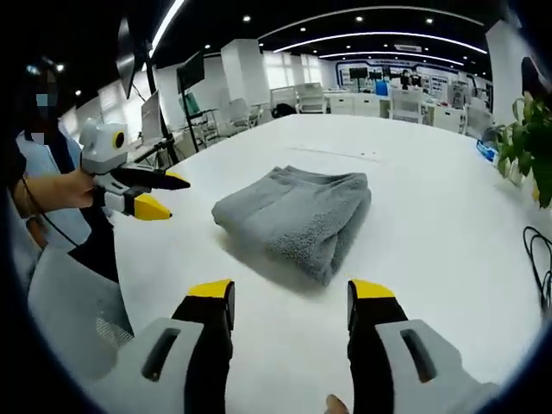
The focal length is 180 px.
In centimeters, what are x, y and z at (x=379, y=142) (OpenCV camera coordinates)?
(29.8, -18.8, 51.0)

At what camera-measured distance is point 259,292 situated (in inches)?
7.41

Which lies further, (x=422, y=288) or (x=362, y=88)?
(x=362, y=88)

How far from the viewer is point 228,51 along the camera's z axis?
3225mm

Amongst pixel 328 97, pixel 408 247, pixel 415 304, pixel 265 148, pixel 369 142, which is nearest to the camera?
pixel 415 304

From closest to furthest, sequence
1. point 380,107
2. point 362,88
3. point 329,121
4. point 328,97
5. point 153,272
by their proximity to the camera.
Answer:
point 153,272, point 329,121, point 380,107, point 328,97, point 362,88

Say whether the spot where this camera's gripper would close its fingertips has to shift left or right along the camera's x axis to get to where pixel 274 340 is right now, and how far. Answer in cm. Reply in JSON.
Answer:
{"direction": "left", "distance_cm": 2.2}

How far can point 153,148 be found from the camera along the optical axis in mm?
626

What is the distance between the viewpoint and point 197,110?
159.2 cm

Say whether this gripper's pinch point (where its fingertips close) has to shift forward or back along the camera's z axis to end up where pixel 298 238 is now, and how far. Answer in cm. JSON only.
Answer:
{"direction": "forward", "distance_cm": 6.0}

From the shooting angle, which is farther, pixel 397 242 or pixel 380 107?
pixel 380 107

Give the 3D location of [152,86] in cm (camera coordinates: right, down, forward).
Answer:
(-70.4, -60.4, 61.9)

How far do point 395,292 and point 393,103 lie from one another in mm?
2746

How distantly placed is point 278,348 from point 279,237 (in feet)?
0.39

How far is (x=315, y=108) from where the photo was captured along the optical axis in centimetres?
269.2

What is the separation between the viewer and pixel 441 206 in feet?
0.77

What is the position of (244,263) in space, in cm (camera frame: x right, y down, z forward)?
(-5.5, 8.2, 22.7)

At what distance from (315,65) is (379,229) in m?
7.63

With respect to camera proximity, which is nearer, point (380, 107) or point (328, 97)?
point (380, 107)

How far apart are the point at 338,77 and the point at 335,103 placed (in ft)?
15.27

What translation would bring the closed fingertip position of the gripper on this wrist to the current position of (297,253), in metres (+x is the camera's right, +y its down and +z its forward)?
(0.001, -0.003, 0.051)

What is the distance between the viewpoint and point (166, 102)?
343.2 centimetres

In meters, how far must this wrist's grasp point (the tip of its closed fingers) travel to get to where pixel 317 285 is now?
0.07

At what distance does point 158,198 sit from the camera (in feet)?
1.46

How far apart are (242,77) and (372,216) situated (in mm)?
4529

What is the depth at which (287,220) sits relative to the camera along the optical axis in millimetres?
214

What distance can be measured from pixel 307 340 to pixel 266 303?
61mm
